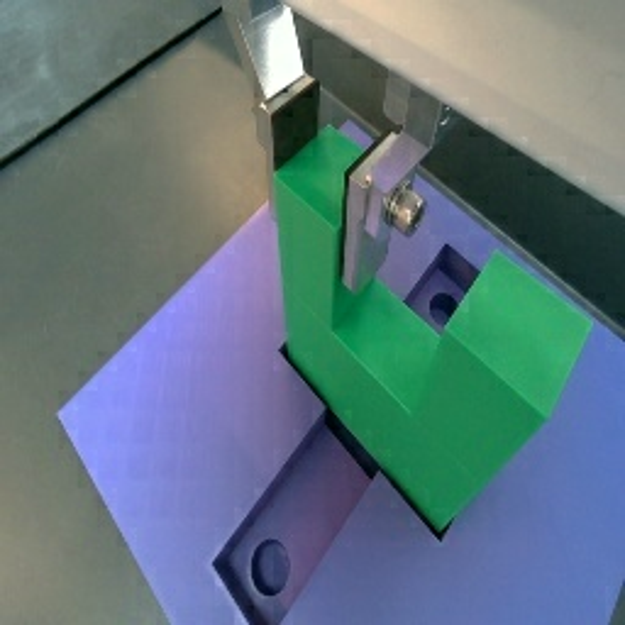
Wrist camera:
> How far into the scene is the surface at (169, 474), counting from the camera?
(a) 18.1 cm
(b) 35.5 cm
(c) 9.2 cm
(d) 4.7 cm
a
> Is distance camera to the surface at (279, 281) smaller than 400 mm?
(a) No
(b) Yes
b
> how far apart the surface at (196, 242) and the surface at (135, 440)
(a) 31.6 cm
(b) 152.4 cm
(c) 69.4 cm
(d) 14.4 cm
d
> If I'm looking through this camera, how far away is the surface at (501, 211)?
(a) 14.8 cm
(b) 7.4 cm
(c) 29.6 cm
c
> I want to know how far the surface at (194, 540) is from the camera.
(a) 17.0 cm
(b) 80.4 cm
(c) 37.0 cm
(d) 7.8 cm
a
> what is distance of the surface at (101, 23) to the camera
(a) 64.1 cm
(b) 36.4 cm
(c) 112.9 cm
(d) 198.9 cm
b
